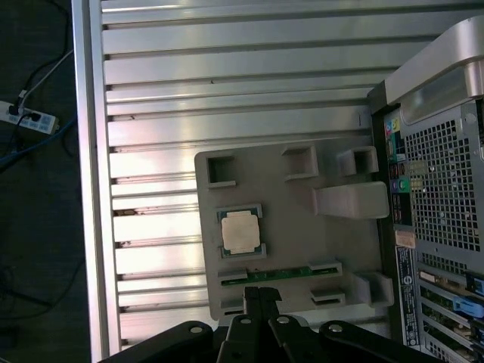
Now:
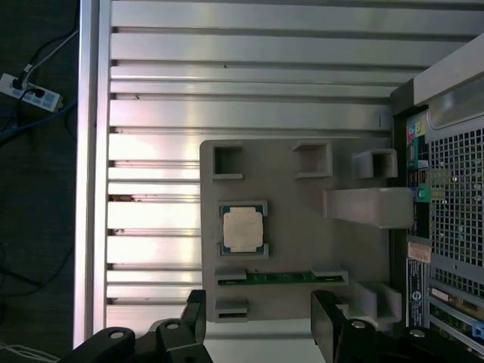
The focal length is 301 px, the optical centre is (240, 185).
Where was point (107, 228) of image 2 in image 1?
[114, 241]
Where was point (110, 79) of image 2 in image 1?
[106, 103]
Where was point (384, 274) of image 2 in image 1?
[376, 263]
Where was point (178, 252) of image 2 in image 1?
[182, 258]
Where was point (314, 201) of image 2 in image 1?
[305, 200]
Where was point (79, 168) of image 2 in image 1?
[84, 188]
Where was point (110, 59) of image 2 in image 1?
[104, 84]
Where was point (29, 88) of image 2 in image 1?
[25, 113]
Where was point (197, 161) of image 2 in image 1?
[194, 172]
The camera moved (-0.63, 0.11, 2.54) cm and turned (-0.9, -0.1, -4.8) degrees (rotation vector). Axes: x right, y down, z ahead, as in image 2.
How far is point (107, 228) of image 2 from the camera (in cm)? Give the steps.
In image 1: (114, 241)
Lens distortion: small
Without the rotation = (114, 241) rotated by (0.9, 0.1, 4.8) degrees = (111, 225)
Parallax in x = 111 − 107 = 4 px, too small to triangulate
Estimated depth ≈ 34.7 cm
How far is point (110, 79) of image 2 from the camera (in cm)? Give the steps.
In image 1: (106, 103)
Lens distortion: small
Without the rotation = (106, 103) rotated by (0.9, 0.1, 4.8) degrees = (114, 87)
Parallax in y = 87 − 79 = 8 px, too small to triangulate
Estimated depth ≈ 35.1 cm
